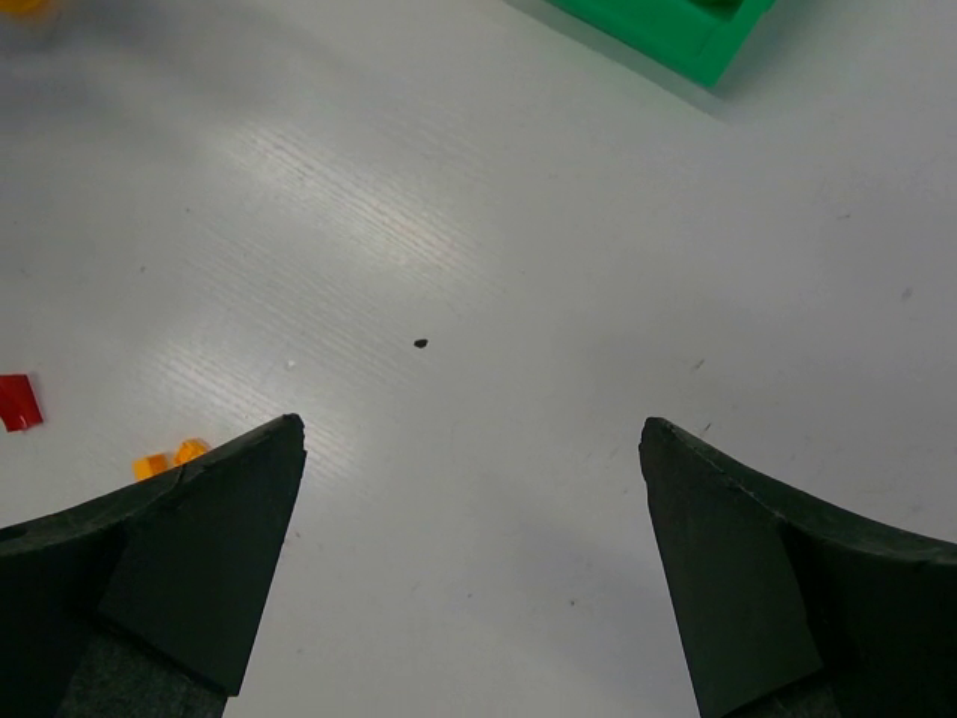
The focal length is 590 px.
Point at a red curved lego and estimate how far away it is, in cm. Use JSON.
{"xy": [21, 415], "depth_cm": 35.0}
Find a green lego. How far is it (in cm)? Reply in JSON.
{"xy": [693, 36], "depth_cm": 29.4}
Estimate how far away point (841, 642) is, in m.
0.063
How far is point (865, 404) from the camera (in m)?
0.322
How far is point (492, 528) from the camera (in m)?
0.336
